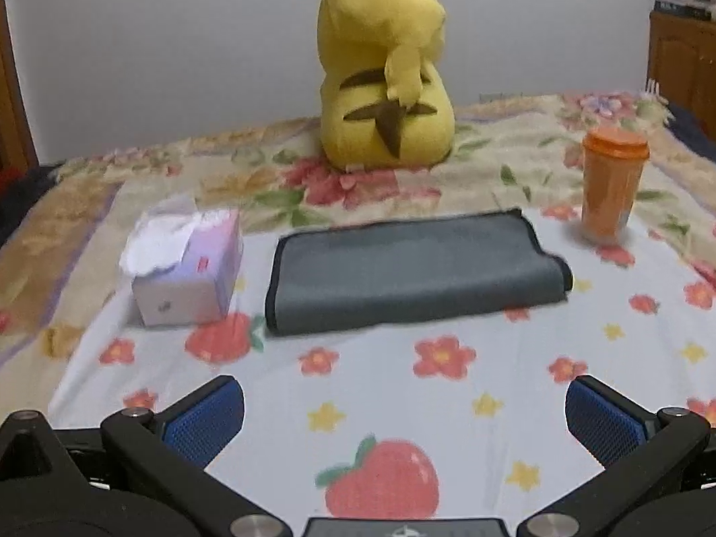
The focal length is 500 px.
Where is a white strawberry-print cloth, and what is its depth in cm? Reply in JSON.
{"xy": [442, 420], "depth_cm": 36.2}
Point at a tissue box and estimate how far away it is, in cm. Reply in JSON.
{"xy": [192, 292], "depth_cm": 44.2}
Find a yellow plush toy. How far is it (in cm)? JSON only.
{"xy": [386, 109], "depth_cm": 74.4}
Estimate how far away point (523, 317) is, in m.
0.463
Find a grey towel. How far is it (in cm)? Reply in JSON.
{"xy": [472, 264], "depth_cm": 52.1}
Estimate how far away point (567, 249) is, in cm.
57.1
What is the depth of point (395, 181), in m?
0.788
